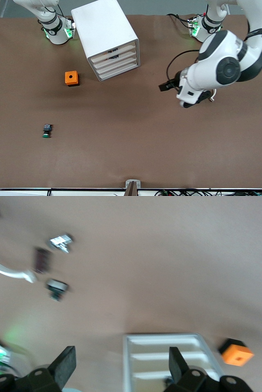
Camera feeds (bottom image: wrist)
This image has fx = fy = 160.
The dark brown block at (41, 259) — how far ahead of the fingertips along the approach axis?
Answer: Roughly 0.255 m
Could you tell me the side and height adjustment to line the gripper up with the curved white bracket at (14, 273)?
Answer: Left: 0.314 m and up: 0.100 m
Along the direction of approach, how far does the small metal fitting at (60, 241) lie ahead of the tips?
Answer: Roughly 0.244 m
How much more forward travel do the fingers need to be level with the curved white bracket at (14, 273)?
Answer: Roughly 0.277 m
Compute the lateral displacement of the dark brown block at (41, 259) from the center of the fingertips.
Answer: Left: 0.225 m
Lateral offset, tool tip to the small metal fitting at (60, 241)?
Answer: Left: 0.168 m
Would you say the end effector should go up or down, in its camera view, to point directly at the dark brown block at (41, 259)?
Answer: Up
